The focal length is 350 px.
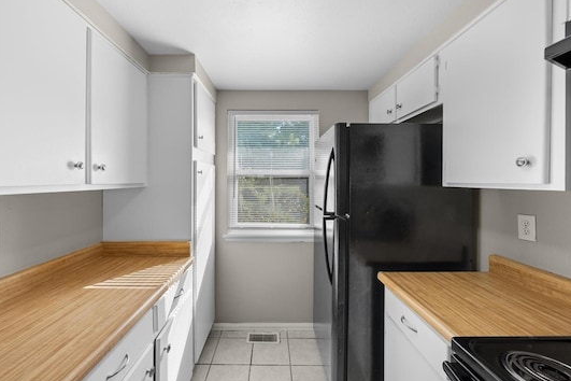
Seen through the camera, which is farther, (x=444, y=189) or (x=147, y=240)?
(x=147, y=240)

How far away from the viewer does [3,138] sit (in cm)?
107

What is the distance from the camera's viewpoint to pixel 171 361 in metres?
1.91

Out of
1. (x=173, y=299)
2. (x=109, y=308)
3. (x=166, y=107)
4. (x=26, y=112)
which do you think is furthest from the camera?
(x=166, y=107)

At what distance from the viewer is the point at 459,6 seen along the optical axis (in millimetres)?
1832

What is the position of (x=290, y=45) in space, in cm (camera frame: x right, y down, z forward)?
(3, -96, 231)

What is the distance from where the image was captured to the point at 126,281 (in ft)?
5.78

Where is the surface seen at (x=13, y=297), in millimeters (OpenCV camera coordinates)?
(-1157, 454, 1460)

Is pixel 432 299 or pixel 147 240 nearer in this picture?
pixel 432 299

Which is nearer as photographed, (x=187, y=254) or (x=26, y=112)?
(x=26, y=112)

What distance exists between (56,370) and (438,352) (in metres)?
1.20

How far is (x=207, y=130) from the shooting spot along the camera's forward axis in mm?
2919

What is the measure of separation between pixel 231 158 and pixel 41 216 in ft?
6.31

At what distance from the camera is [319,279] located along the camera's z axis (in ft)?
9.02

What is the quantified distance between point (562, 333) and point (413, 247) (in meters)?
0.88

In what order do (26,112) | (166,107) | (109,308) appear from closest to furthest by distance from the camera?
1. (26,112)
2. (109,308)
3. (166,107)

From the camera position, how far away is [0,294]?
1395 millimetres

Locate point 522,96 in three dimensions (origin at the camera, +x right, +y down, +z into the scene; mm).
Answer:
(846, -338, 1289)

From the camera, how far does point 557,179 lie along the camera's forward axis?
1.17 m

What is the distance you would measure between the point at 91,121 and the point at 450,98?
1.75 metres

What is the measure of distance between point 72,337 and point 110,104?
3.89 feet

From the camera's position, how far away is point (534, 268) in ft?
5.37

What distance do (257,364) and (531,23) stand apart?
2.68 meters
